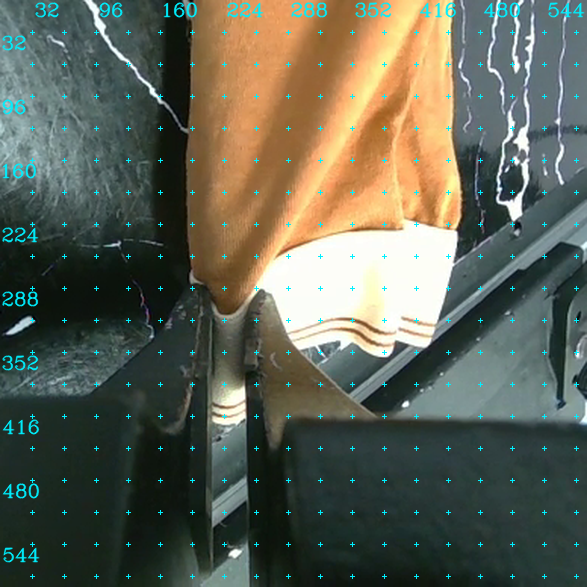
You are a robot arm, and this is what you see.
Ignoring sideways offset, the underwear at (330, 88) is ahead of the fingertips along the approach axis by 1.0 inches.
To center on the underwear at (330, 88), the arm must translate right.
